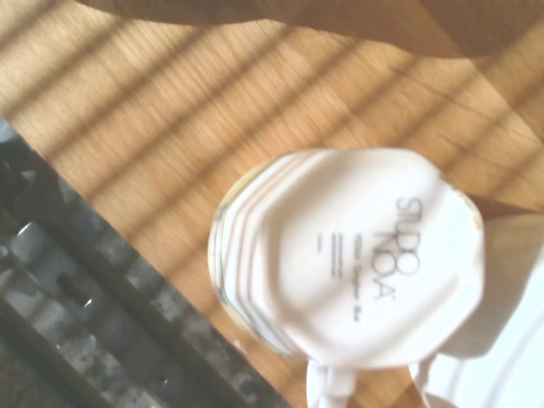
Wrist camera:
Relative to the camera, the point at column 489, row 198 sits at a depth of 0.197 meters.
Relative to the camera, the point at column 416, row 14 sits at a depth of 0.193 meters.
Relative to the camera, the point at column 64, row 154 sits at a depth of 0.182 meters.
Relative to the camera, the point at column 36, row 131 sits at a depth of 0.181 meters.
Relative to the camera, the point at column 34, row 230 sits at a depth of 0.252 meters.
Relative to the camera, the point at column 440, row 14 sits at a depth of 0.194 meters.
